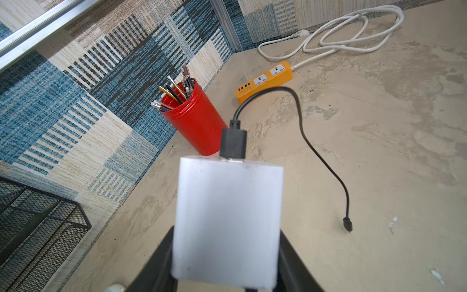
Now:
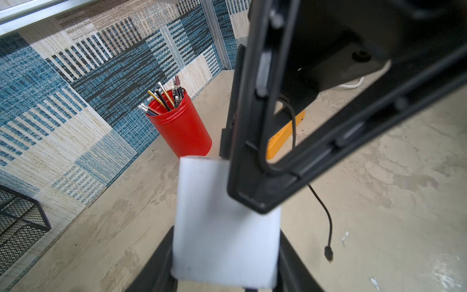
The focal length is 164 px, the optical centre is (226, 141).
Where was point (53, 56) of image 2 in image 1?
[69, 67]
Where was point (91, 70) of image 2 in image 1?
[105, 75]
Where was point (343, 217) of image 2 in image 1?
[389, 199]
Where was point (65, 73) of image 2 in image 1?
[82, 82]
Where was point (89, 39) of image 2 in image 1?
[99, 44]
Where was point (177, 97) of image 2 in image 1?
[188, 88]
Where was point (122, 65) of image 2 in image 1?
[133, 65]
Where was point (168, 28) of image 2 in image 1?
[172, 18]
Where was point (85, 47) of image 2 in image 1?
[96, 53]
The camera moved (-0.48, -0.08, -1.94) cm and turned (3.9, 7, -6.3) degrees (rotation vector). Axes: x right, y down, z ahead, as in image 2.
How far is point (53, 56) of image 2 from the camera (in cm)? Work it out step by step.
Same point in image 1: (69, 67)
Lens distortion: small, but non-square pixels can throw off triangulation
Estimated depth ≈ 38.6 cm
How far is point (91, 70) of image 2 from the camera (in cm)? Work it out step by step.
Same point in image 1: (105, 75)
Lens distortion: small
Corrected for the turn = (105, 75) rotated by (-3.9, -7, 6.3) degrees = (84, 67)
Parallax in x = 84 − 91 = -7 px, too small to triangulate
Estimated depth ≈ 44.5 cm
